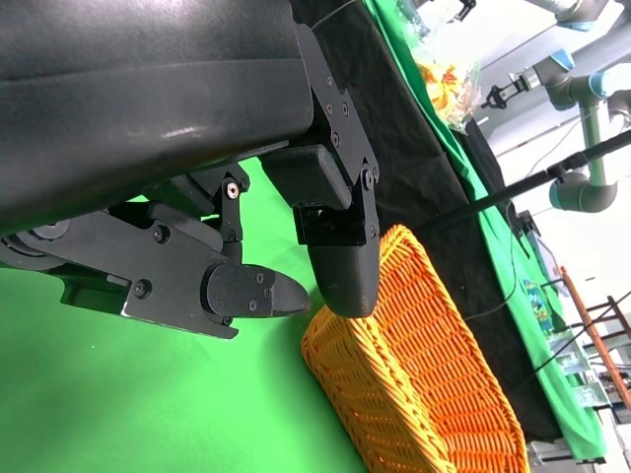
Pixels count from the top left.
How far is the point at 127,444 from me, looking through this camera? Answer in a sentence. The point at 127,444 lies at roughly 19.2 centimetres from the camera.
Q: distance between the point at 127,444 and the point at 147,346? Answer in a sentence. A straight line from the point at 127,444 to the point at 147,346 would be 5.1 centimetres long.
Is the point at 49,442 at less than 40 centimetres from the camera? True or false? true
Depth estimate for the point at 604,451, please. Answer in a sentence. The point at 604,451 has a depth from the camera of 84.9 centimetres.
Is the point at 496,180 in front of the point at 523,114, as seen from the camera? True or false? true
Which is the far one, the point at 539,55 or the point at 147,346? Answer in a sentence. Looking at the point at 539,55 and the point at 147,346, the one further back is the point at 539,55.
